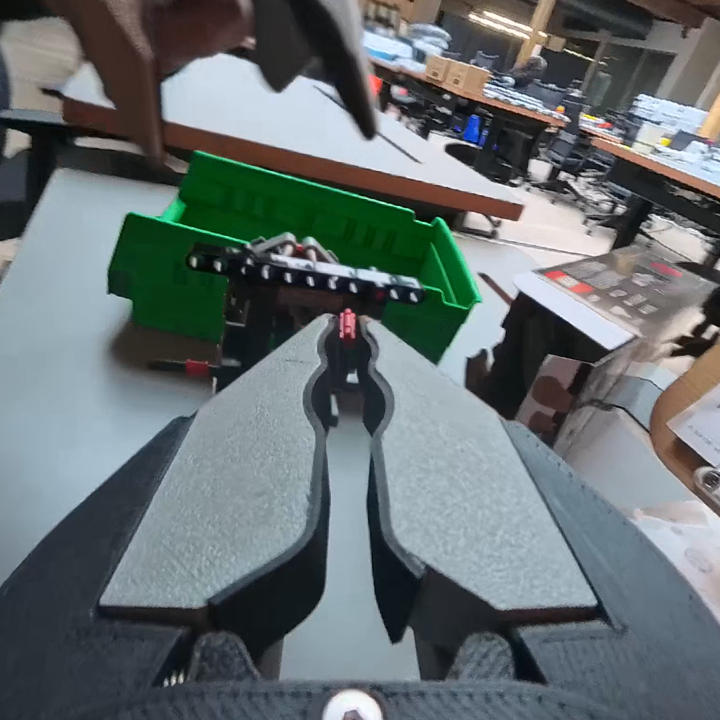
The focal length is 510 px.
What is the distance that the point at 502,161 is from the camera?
149.78 inches

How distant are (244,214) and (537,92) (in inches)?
149.99

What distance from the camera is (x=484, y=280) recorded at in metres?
0.773

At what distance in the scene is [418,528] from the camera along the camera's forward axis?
0.074m

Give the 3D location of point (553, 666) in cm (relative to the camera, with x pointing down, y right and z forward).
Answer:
(3.5, 2.2, 5.8)

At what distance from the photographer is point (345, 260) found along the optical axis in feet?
1.972

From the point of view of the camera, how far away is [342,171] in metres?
0.803

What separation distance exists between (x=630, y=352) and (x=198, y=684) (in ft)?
1.179

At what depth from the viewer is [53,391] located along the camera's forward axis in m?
0.346

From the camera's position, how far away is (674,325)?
17.04 inches

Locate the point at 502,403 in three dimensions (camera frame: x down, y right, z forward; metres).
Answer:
(0.041, 0.135, 0.485)

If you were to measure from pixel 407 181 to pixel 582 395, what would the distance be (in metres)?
0.637

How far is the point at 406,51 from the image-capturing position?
4820 millimetres

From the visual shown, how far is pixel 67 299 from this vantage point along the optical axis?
0.438m

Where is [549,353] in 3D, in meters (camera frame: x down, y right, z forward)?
(-0.005, 0.164, 0.447)
